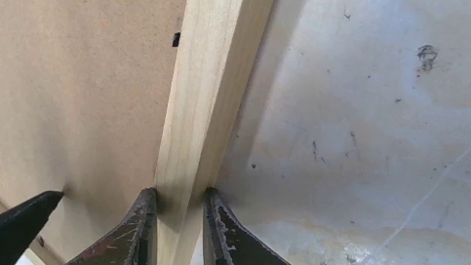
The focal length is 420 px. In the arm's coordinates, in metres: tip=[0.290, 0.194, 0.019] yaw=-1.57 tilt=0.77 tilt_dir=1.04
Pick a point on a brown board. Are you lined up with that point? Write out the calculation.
Brown board: at (13, 1)
Going straight down, the gripper lands at: (184, 198)
Offset right in the picture ≈ -0.087 m
Offset up in the picture ≈ 0.056 m
Picture right, in the arm's axes = (cos(yaw), sin(yaw)) = (cos(-1.57), sin(-1.57)) = (0.001, -1.000)
Picture up, in the arm's axes = (-sin(yaw), cos(yaw)) = (1.000, 0.001)
Move = offset right × picture right + offset up × picture up = -0.087 × (0.001, -1.000) + 0.056 × (1.000, 0.001) = (0.056, 0.087) m
Goal = tip + move = (0.290, 0.194) + (0.056, 0.087) = (0.346, 0.281) m
Distance to move = √(0.056² + 0.087²) = 0.103 m
Lined up (within 0.02 m)? 0.103 ≥ 0.02, so no
